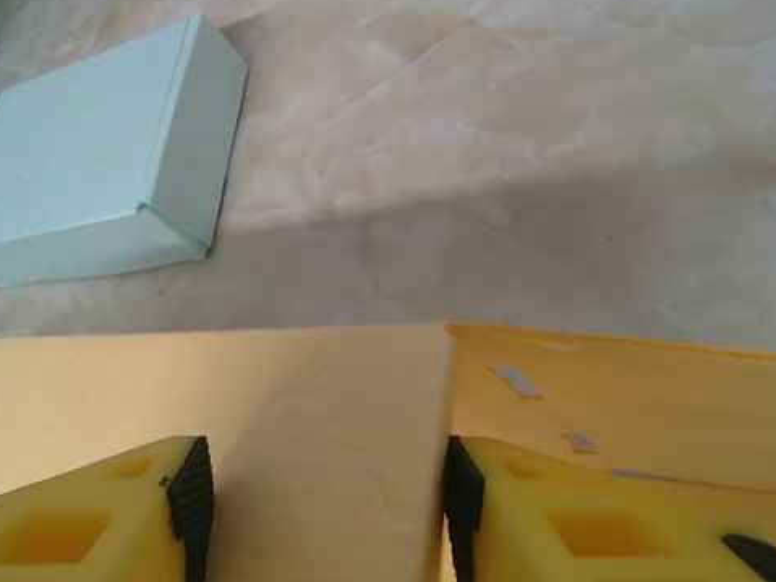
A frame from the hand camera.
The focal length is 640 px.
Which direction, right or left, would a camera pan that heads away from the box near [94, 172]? right
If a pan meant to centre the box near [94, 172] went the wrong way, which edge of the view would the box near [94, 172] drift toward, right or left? left
